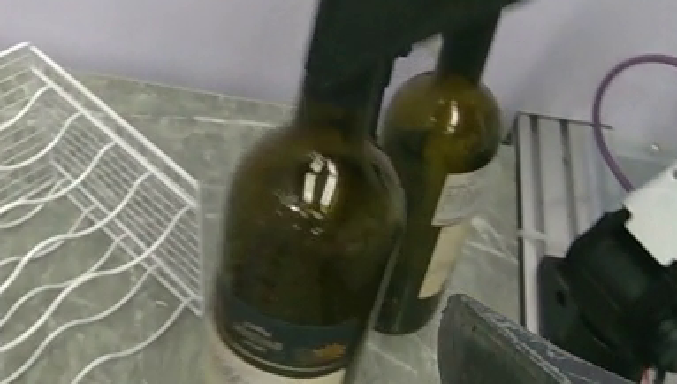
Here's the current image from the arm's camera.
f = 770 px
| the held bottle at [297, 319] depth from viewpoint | 31 centimeters |
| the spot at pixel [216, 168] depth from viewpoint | 70 centimeters |
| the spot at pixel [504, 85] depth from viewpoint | 78 centimeters |
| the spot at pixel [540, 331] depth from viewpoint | 62 centimeters |
